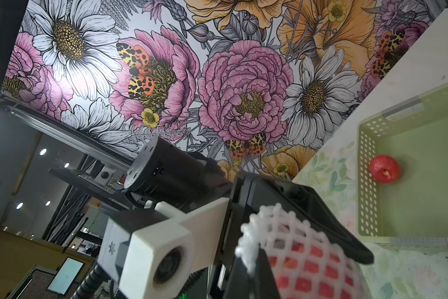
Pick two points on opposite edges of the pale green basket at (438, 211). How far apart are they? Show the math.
Physical size: about 29.6 cm
Edge pixels: (389, 108), (441, 251)
Size in pixels = sqrt((441 - 389)^2 + (251 - 108)^2) = 152 px
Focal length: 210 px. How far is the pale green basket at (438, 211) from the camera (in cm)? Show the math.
Depth = focal length * physical size / size in pixels = 210 * 29.6 / 152 = 40.9 cm
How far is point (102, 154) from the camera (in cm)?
70.1
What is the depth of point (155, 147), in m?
0.201
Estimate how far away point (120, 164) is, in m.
0.716
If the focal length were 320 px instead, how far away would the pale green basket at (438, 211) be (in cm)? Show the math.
Depth = focal length * physical size / size in pixels = 320 * 29.6 / 152 = 62.3 cm
